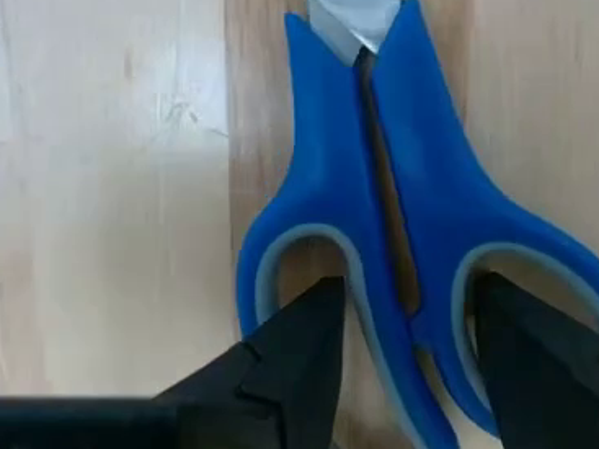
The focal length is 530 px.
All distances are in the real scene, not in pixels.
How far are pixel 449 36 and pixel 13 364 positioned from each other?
0.11 m

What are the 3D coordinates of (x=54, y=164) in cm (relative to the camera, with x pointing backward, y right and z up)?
(-10.8, -4.7, 1.2)

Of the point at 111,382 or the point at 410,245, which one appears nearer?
the point at 410,245

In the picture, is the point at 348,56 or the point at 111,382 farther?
the point at 111,382

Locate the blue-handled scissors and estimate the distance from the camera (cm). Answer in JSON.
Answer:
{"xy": [392, 190], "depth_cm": 9.5}

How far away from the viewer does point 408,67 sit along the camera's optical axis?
0.09 metres

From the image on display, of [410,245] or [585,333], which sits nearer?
[585,333]

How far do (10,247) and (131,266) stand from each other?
0.03 metres

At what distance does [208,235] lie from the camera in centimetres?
10.6

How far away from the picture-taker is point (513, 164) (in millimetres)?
90

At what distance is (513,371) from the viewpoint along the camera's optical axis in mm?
81

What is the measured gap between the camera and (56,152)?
107 mm

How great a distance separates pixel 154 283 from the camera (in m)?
0.11

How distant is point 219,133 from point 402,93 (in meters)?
0.03

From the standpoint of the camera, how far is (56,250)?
114 mm

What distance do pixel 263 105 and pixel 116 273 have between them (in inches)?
1.84

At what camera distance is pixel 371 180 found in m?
0.09

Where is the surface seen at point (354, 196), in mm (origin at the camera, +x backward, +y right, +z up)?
(-91, 10, 5)
